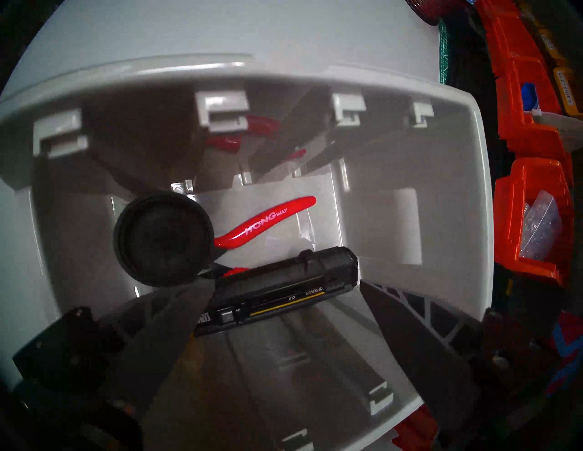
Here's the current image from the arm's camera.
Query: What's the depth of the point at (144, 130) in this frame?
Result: 6.7 cm
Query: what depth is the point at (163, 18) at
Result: 14.4 cm
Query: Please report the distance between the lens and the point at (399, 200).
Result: 15.3 cm
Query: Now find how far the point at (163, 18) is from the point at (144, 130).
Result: 16.9 cm
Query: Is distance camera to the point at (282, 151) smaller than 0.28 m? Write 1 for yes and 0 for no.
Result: 1
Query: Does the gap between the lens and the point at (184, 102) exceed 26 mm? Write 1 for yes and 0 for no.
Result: 1
